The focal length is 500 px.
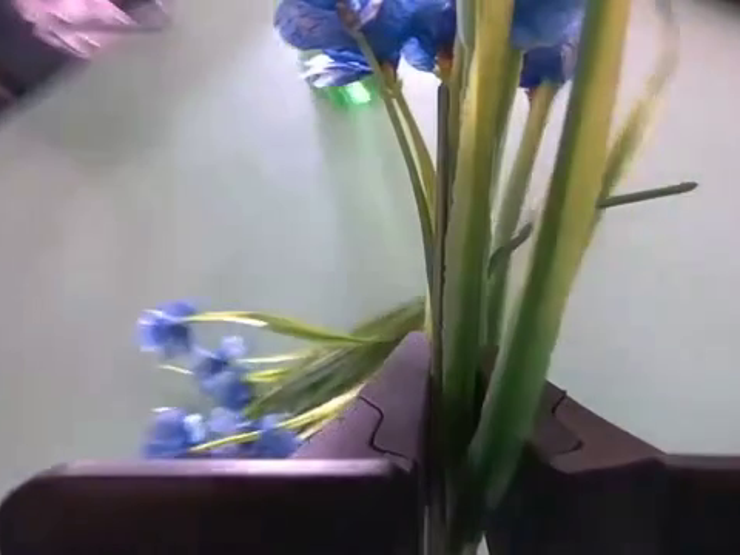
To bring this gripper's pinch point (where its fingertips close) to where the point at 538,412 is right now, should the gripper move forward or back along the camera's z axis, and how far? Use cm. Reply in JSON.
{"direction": "back", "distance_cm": 4.0}

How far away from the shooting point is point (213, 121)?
0.391m

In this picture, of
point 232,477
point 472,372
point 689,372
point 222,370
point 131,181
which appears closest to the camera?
point 232,477

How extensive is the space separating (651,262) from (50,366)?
37.8 centimetres

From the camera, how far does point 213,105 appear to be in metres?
0.397

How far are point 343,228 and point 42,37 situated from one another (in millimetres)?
297

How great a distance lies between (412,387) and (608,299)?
23.4 centimetres

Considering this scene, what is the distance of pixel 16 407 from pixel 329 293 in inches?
8.26

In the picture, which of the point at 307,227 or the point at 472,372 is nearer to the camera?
the point at 472,372

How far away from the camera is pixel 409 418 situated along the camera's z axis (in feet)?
0.220

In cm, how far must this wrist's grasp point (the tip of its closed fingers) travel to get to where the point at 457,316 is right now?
2.1

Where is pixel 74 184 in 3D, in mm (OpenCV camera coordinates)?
(-224, -71, 395)

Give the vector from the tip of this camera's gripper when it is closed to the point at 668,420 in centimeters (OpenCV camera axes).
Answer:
(13.3, 5.5, 13.4)

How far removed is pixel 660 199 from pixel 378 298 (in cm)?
18.1

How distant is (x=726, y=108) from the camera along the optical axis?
302mm

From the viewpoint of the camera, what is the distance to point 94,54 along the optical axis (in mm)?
452

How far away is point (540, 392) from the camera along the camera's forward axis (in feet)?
0.226

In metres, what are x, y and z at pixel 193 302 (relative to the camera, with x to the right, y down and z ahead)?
(-0.113, 0.016, 0.330)

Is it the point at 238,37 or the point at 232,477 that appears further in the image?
the point at 238,37

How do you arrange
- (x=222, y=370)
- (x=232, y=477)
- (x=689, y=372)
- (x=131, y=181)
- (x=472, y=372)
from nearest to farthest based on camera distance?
1. (x=232, y=477)
2. (x=472, y=372)
3. (x=689, y=372)
4. (x=222, y=370)
5. (x=131, y=181)

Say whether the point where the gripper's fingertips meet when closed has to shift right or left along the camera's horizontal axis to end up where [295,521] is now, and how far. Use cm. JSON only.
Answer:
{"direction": "left", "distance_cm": 2.4}

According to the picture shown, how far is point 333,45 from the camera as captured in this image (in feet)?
0.379

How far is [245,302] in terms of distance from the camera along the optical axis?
0.322 m

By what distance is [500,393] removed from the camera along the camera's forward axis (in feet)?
0.229

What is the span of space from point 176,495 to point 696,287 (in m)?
0.301

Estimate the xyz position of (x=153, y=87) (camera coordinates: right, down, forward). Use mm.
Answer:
(-177, -156, 419)

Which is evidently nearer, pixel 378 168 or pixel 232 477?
pixel 232 477
